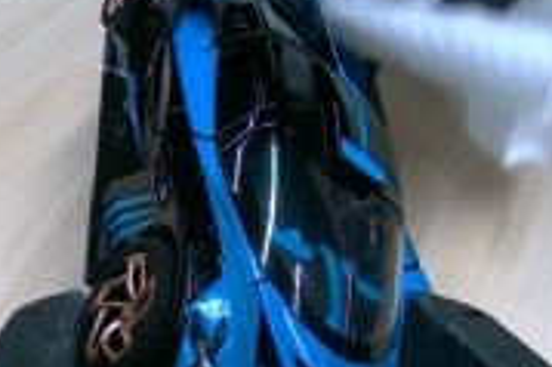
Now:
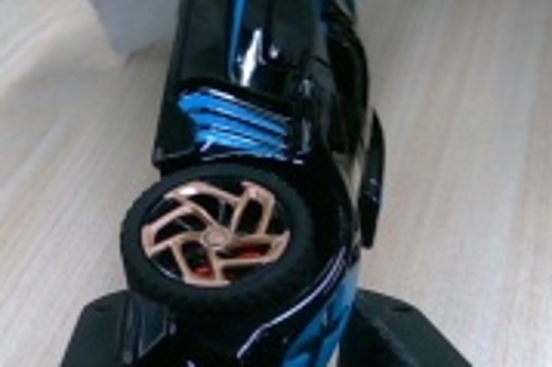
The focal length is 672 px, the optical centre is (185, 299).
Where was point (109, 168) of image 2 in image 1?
hidden
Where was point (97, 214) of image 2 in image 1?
hidden
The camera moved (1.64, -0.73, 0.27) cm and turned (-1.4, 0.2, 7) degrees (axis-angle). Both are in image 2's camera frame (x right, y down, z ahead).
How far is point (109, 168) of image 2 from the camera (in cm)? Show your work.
In image 1: hidden, so can't triangulate
Depth by eye ≈ 17.8 cm
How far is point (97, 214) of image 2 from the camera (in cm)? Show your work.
In image 1: hidden, so can't triangulate
Depth by eye ≈ 16.9 cm
